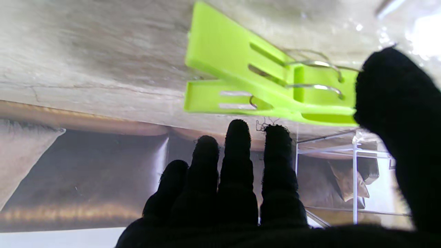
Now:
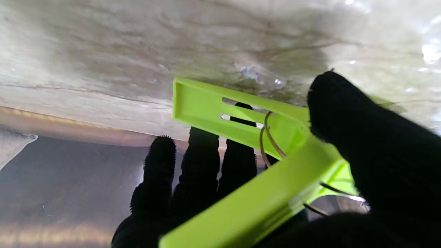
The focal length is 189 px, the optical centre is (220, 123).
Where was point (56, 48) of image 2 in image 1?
[101, 59]
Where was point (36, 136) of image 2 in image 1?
[64, 129]
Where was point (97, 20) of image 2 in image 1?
[134, 42]
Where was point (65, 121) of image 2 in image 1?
[87, 115]
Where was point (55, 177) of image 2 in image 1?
[83, 164]
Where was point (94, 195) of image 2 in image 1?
[116, 178]
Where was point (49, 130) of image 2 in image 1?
[74, 123]
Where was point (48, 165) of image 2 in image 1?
[76, 153]
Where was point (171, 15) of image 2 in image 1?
[181, 39]
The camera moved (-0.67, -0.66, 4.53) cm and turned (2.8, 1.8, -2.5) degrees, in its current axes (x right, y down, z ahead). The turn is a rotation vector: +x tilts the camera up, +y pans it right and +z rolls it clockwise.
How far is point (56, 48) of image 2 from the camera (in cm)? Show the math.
In image 1: (101, 59)
Lens distortion: small
Without the rotation = (101, 59) rotated by (-2.8, -1.8, 2.5) degrees = (97, 63)
Disparity in x = 97 - 56 = 41 px
Pixels from centre = 97 - 220 = -123 px
Depth = (focal length × move right - pixels from centre × move ahead) / disparity = (189 × (-0.67) - (-123) × 4.53) / 41 = (-126.63 - (-557.19)) / 41 = 430.56 / 41 = 10.5 cm
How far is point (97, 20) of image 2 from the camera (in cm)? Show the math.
In image 1: (134, 42)
Lens distortion: small
Without the rotation = (134, 42) rotated by (-2.8, -1.8, 2.5) degrees = (132, 48)
Disparity in x = 132 - 97 = 35 px
Pixels from centre = 132 - 220 = -88 px
Depth = (focal length × move right - pixels from centre × move ahead) / disparity = (189 × (-0.67) - (-88) × 4.53) / 35 = (-126.63 - (-398.64)) / 35 = 272.01 / 35 = 7.8 cm
